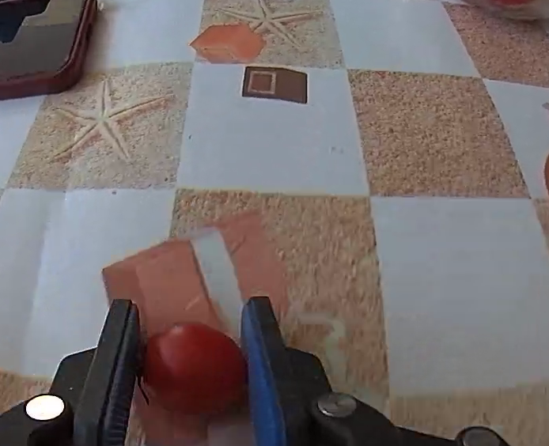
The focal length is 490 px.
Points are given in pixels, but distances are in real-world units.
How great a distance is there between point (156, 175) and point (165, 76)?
0.051 metres

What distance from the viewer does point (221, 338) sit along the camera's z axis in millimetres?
107

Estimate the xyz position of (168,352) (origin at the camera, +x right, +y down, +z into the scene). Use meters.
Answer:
(-0.022, 0.029, 0.102)

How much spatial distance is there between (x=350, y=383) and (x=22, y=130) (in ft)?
0.483

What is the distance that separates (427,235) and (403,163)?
0.029m

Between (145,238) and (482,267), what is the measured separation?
105 millimetres

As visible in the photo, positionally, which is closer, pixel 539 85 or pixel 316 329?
pixel 316 329

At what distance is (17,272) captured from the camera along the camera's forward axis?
0.436 ft

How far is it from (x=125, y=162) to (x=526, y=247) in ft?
0.457

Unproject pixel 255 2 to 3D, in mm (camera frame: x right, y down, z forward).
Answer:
(-7, -106, 218)

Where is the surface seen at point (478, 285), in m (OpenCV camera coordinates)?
(0.063, 0.020, 0.140)

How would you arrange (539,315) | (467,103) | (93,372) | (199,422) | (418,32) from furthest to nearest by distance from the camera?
(418,32)
(467,103)
(539,315)
(199,422)
(93,372)

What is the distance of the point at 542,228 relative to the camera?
0.152 metres

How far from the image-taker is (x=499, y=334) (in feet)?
0.429

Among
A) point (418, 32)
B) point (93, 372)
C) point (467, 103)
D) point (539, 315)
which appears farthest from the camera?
point (418, 32)

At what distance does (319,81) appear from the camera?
18.6cm

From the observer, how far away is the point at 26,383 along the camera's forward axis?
11.5 centimetres

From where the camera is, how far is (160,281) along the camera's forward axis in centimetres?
13.5

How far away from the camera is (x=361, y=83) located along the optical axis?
18.7cm

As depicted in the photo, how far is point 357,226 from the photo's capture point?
0.490 ft

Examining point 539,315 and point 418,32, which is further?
point 418,32

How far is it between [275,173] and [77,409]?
10.4 cm
